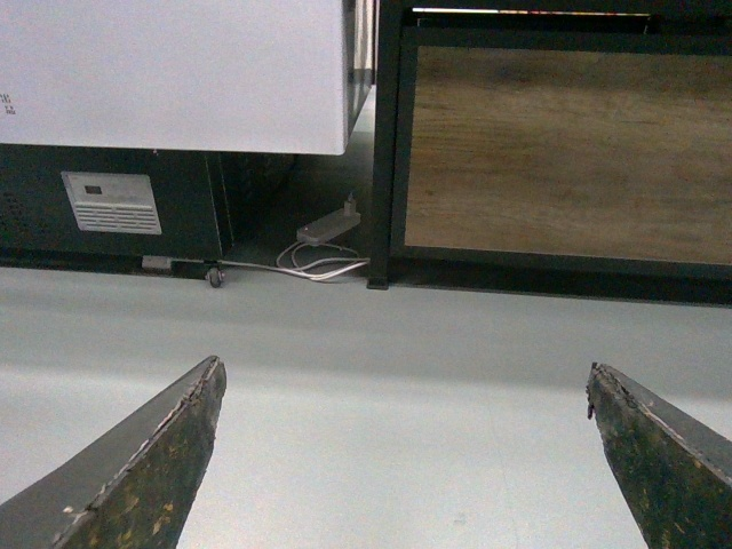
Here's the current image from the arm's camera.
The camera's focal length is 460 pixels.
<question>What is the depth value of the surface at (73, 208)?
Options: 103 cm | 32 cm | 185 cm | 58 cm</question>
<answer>103 cm</answer>
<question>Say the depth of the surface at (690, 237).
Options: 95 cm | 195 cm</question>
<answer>95 cm</answer>
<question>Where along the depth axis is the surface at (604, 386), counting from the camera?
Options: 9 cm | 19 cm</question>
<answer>9 cm</answer>
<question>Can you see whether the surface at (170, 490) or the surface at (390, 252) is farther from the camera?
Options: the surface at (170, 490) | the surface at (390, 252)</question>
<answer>the surface at (390, 252)</answer>
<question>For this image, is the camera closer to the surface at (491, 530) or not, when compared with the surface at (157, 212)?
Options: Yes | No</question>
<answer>Yes</answer>
